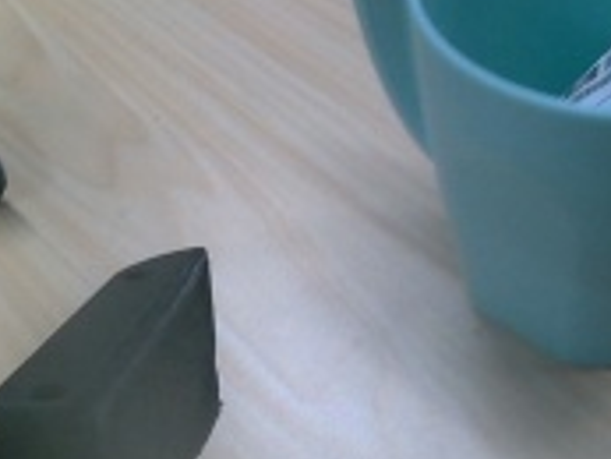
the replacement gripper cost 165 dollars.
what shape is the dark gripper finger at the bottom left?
it's a chunky wedge that narrows to a point.
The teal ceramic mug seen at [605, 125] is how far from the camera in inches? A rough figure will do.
5 inches
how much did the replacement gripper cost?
it cost 165 dollars.
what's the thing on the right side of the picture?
a teal mug
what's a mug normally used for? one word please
drinking
